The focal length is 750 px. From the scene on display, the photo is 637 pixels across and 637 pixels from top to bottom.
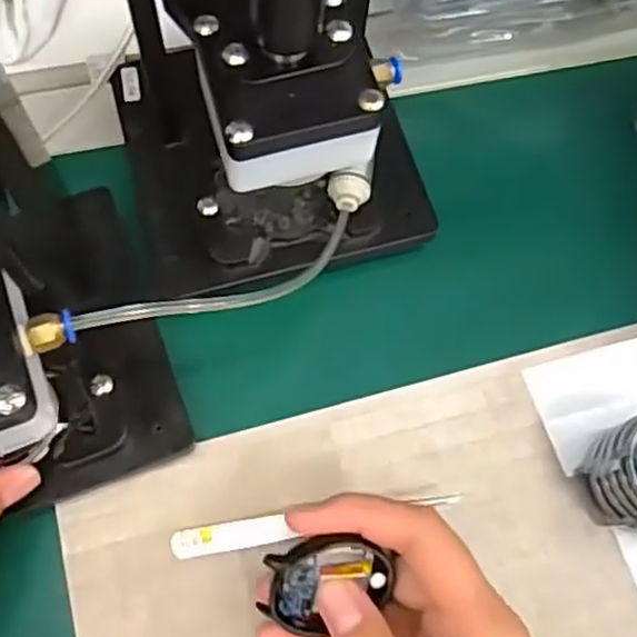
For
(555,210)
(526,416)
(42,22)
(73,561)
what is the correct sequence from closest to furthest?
(73,561)
(526,416)
(42,22)
(555,210)

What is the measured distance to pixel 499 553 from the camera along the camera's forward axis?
315 mm

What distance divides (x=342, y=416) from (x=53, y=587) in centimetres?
13.8

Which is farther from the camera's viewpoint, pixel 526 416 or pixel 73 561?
pixel 526 416

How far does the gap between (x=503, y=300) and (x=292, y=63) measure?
240 millimetres

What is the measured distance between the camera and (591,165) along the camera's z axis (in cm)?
41.0

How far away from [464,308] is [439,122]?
109 millimetres

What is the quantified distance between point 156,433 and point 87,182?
129 millimetres

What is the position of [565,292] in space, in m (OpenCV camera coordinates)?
(0.134, -0.015, 0.424)

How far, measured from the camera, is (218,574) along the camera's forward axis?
12.28 inches

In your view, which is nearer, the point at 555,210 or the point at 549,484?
the point at 549,484

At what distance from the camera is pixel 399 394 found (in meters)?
0.335

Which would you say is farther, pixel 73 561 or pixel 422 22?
pixel 422 22

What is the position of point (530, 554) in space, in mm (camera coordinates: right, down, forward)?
(84, 94, 315)

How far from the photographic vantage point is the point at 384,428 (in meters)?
0.329

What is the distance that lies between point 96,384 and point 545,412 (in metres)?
0.193

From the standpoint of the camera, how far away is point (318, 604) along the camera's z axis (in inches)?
10.46

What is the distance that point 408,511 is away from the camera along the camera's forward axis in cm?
25.8

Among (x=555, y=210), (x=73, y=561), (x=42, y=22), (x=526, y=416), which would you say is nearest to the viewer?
(x=73, y=561)

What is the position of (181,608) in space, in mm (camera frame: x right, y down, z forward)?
(-55, 115, 304)

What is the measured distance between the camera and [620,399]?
1.117ft

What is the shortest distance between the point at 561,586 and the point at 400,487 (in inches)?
2.81

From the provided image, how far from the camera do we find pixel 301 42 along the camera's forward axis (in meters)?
0.230
